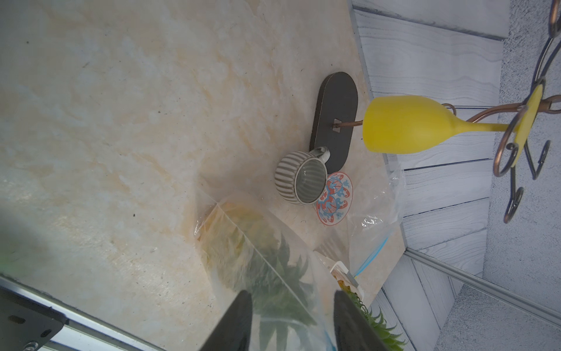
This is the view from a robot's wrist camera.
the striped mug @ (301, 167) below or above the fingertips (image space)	Above.
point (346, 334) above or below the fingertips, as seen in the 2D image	Below.
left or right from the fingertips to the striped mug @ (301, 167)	Right.
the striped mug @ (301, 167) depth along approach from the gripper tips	27.0 cm.
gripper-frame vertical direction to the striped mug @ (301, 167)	Down.
